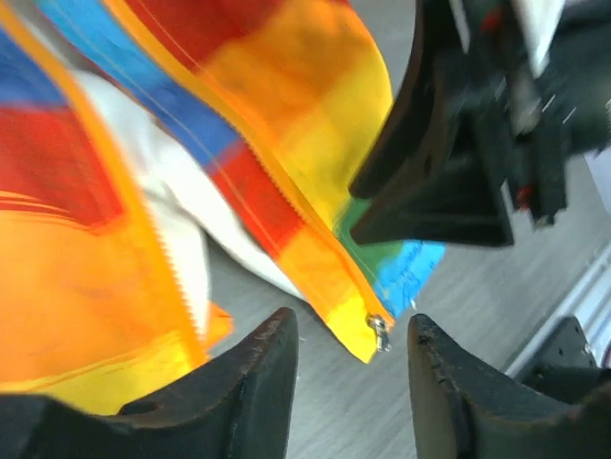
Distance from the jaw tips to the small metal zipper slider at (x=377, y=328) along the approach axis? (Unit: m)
0.091m
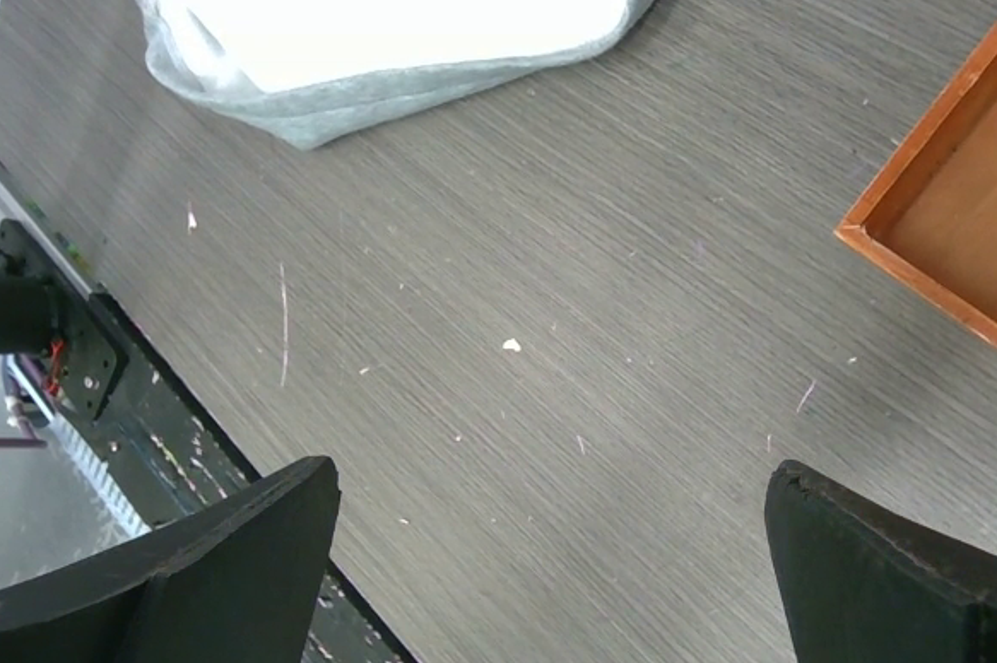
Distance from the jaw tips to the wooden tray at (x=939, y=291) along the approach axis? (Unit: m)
0.107m
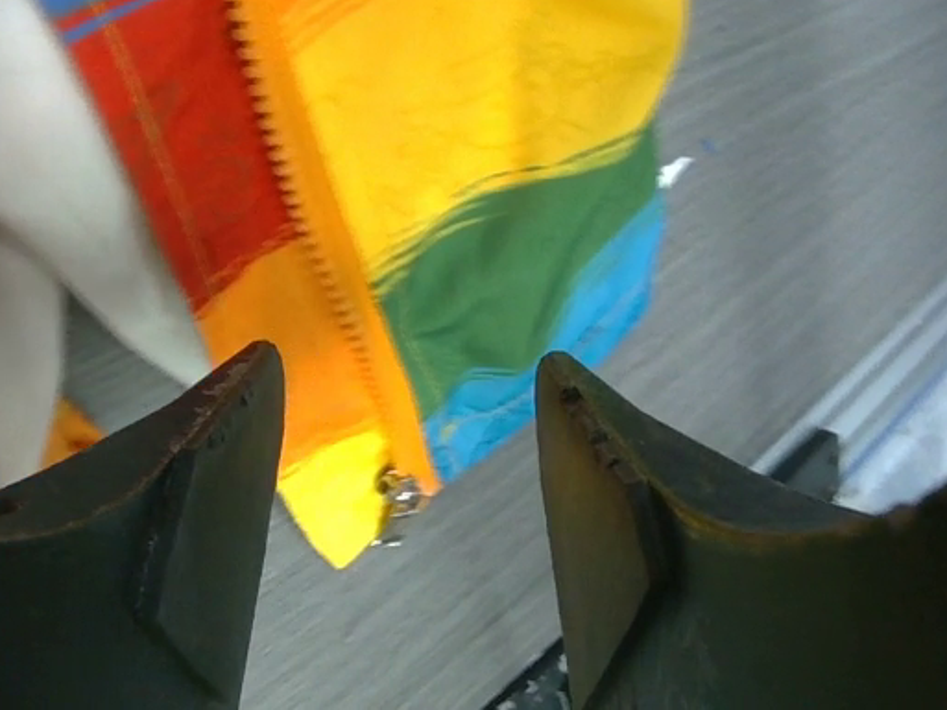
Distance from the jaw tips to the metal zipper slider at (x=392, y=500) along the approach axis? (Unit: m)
0.011m
